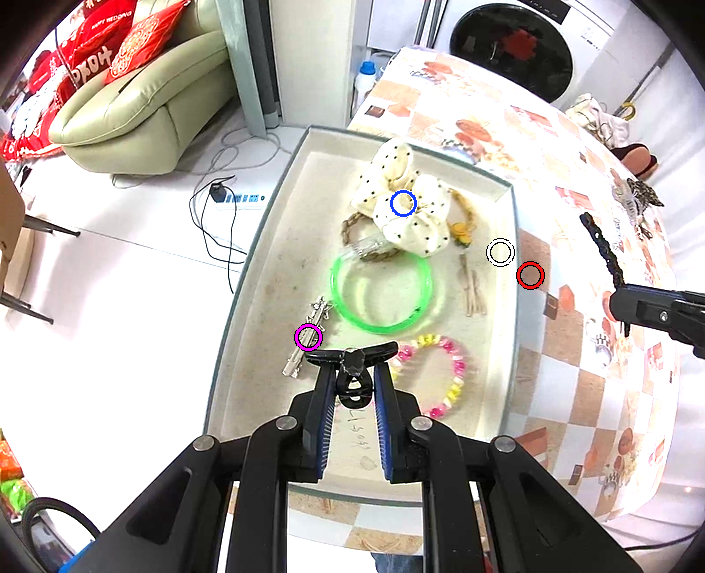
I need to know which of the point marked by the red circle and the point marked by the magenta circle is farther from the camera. point marked by the red circle
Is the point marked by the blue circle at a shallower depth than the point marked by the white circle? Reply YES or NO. YES
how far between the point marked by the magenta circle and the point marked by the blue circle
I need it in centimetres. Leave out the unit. 12.0
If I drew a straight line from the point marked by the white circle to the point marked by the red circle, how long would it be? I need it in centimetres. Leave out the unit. 4.6
